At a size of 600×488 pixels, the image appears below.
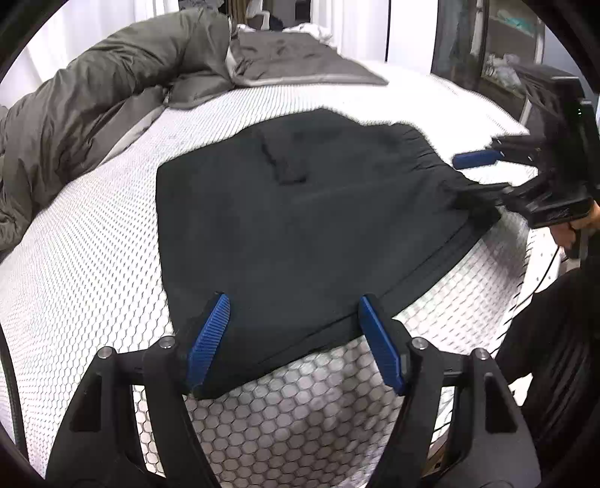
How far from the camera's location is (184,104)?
0.514 m

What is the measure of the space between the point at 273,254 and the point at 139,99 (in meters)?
0.657

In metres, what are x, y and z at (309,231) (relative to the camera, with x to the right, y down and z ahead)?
(0.012, -0.005, 0.167)

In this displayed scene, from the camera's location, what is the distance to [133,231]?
23.2cm

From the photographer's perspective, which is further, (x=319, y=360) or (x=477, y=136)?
(x=477, y=136)

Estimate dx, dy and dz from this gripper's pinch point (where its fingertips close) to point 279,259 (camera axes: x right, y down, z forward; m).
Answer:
(-0.008, -0.020, 0.024)

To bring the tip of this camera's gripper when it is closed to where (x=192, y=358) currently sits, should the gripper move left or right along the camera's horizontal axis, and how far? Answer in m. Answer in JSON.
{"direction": "left", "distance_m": 0.035}

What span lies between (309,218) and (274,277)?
5.4 centimetres

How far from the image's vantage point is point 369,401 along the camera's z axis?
112mm

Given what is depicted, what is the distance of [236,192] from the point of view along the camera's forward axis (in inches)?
7.63

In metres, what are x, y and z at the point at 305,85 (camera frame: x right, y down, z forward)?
(0.036, -0.436, 0.561)

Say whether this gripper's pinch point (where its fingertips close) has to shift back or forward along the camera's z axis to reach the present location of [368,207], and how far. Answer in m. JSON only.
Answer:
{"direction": "forward", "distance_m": 0.049}

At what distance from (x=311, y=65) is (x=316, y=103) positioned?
0.898ft

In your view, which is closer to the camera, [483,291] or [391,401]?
[391,401]

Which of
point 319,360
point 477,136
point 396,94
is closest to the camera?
point 319,360

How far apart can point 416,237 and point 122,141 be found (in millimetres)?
624

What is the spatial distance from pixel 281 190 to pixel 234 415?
0.571ft

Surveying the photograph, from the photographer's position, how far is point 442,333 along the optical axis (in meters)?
0.138

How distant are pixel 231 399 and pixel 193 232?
0.415ft

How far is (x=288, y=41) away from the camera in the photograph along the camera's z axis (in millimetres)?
696

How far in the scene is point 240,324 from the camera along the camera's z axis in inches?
5.00

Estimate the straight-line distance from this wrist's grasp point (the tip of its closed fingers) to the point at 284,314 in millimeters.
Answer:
11

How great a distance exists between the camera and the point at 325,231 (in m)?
0.167

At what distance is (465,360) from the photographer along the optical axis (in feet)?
0.197

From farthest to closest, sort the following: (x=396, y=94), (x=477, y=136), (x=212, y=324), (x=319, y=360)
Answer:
(x=396, y=94) → (x=477, y=136) → (x=319, y=360) → (x=212, y=324)

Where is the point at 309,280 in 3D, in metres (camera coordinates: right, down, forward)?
(0.011, 0.026, 0.145)

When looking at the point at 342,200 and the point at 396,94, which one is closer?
the point at 342,200
